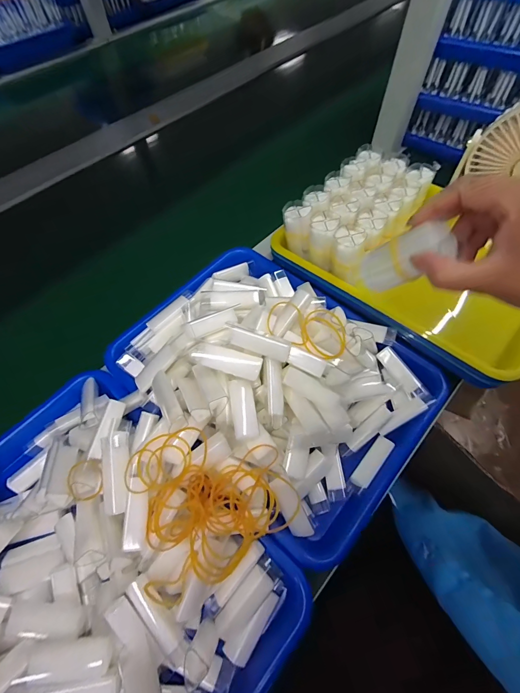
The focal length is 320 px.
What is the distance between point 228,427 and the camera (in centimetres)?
27.8

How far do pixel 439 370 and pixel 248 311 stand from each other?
223 mm

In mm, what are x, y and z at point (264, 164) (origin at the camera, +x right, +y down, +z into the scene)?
(11, -407, 712)

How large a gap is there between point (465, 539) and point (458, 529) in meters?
0.021

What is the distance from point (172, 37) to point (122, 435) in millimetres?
1384

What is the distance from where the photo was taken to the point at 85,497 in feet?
0.939

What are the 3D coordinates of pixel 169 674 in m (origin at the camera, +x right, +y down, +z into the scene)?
(-0.069, 0.248, 0.240)

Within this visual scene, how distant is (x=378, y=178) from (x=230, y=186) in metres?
0.413

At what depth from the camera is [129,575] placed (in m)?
0.270

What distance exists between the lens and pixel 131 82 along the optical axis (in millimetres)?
1033

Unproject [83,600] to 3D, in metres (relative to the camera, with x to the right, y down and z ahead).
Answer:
(-0.151, 0.218, 0.272)

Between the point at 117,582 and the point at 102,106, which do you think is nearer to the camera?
the point at 117,582

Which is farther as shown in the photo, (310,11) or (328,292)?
(310,11)

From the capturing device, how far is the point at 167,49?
3.572 feet

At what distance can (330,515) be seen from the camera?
30.8 cm

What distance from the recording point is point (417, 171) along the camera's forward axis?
0.414 m

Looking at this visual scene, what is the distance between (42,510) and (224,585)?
177 mm

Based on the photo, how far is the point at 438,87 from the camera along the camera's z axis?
52.4 cm

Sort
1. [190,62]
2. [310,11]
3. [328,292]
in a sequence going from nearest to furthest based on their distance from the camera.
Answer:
[328,292]
[190,62]
[310,11]

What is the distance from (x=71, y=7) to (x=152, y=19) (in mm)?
261

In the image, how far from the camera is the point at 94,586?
28.2cm

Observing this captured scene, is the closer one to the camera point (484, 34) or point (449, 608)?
point (449, 608)

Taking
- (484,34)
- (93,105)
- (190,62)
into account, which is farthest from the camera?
(190,62)
